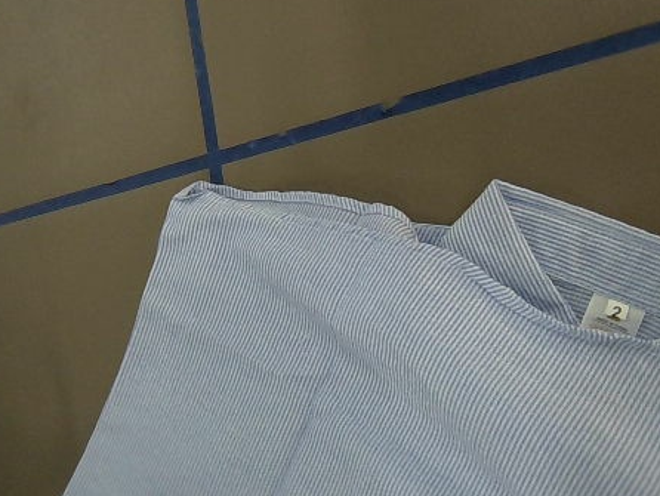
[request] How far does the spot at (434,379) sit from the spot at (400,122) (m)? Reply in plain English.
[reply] About 0.149 m.
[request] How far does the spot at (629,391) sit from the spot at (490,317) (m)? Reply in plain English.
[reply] About 0.073 m.
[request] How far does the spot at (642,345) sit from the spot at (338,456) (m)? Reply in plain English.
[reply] About 0.177 m.
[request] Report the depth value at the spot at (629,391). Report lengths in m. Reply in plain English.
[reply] 0.315 m from the camera.
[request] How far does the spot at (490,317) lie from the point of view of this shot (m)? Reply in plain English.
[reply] 0.347 m.
